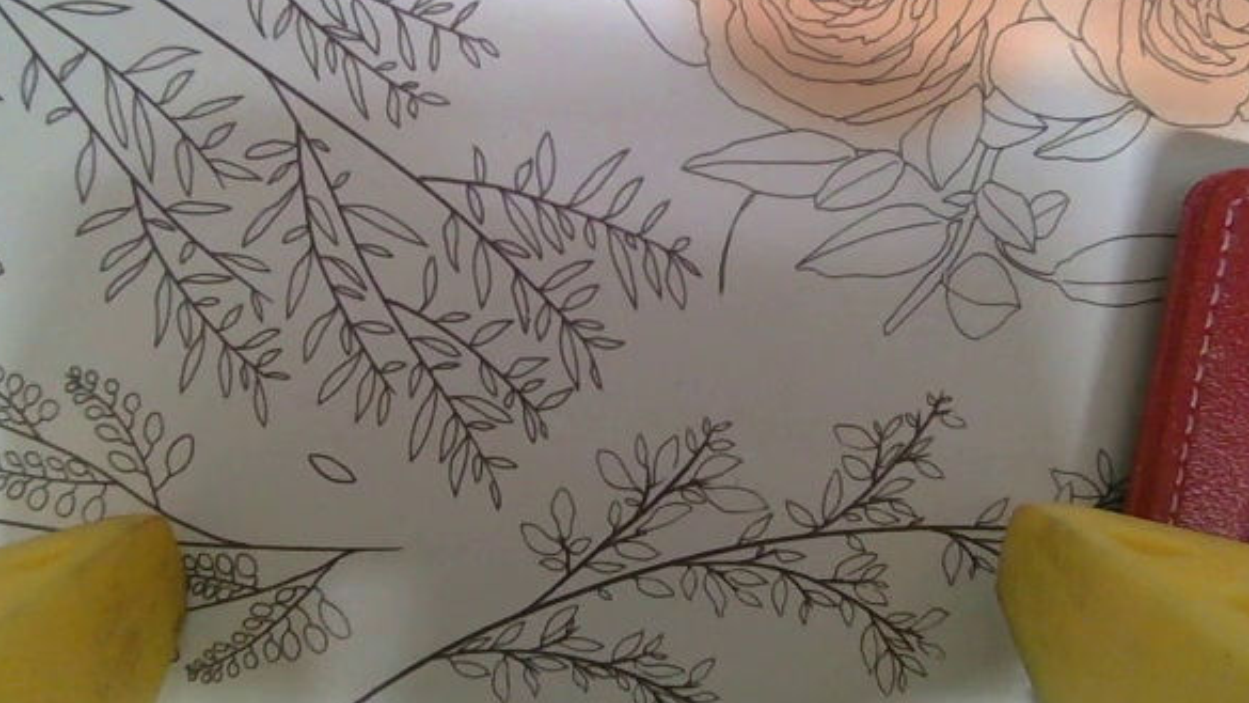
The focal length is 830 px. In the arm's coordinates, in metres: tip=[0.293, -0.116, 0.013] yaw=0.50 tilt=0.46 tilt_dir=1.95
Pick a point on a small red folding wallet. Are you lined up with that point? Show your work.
Small red folding wallet: pixel (1194, 460)
Going straight down, the gripper lands at: (591, 540)
Gap right in the picture ≈ 0.066 m
Gap up in the picture ≈ 0.010 m
Picture right, in the arm's axes = (cos(yaw), sin(yaw)) = (cos(0.50), sin(0.50)) = (0.878, 0.479)
Picture up, in the arm's axes = (-sin(yaw), cos(yaw)) = (-0.479, 0.878)
Move = gap right × picture right + gap up × picture up = 0.066 × (0.878, 0.479) + 0.010 × (-0.479, 0.878) = (0.053, 0.040) m
Goal = tip + move = (0.293, -0.116) + (0.053, 0.040) = (0.346, -0.076) m
Distance to move = √(0.053² + 0.040²) = 0.066 m
Lined up (within 0.02 m)? 0.066 ≥ 0.02, so no
